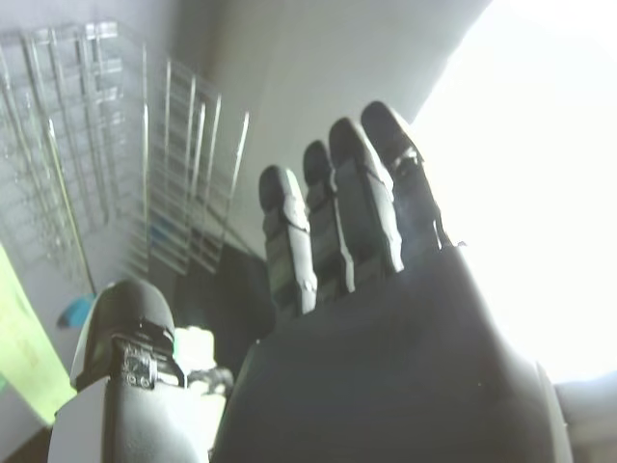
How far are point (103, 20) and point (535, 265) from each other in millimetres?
573

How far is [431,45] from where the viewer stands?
32.7 cm

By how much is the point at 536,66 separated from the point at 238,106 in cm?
34.5

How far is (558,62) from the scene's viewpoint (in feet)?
1.005

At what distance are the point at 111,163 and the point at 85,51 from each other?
12.3 centimetres

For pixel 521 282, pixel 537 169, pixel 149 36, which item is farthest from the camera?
pixel 521 282

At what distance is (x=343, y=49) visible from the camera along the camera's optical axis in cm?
34.9

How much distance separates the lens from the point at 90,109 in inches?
11.47

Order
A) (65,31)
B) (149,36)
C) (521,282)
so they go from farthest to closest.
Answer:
(521,282)
(149,36)
(65,31)

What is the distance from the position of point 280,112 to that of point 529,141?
302mm

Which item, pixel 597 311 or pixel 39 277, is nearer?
pixel 39 277

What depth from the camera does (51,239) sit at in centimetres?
33.6

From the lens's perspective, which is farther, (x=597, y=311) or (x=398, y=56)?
(x=597, y=311)

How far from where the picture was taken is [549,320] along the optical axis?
514mm

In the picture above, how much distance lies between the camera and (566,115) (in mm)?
330

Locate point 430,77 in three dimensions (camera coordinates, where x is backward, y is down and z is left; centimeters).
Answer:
(-34.4, -17.9, -11.5)

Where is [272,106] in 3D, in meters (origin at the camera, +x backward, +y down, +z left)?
(-0.406, -0.173, 0.070)

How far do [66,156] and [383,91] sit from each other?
1.108 feet

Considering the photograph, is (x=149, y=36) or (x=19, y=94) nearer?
(x=19, y=94)

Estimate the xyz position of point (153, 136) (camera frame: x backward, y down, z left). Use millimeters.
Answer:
(-377, -125, 208)

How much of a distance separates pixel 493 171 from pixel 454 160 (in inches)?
1.90

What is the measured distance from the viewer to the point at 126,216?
1.384 feet

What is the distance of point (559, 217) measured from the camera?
15.76 inches
